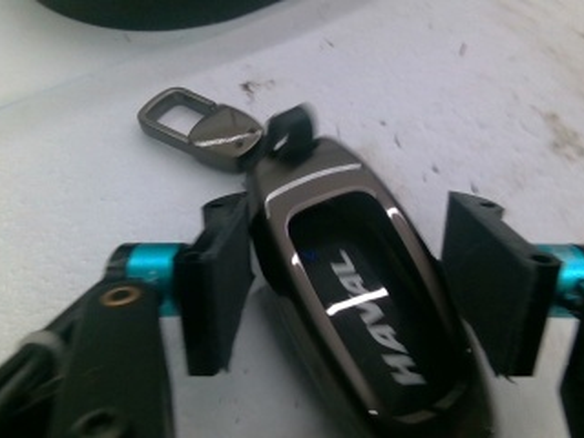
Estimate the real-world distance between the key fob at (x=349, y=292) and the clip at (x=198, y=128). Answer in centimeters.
7.9

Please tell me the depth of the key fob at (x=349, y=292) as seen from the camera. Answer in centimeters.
8.8

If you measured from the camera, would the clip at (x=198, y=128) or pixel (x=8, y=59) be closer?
clip at (x=198, y=128)

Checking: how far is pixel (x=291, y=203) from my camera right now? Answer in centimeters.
9.2

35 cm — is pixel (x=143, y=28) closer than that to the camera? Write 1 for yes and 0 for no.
1

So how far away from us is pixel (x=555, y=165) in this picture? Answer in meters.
0.133

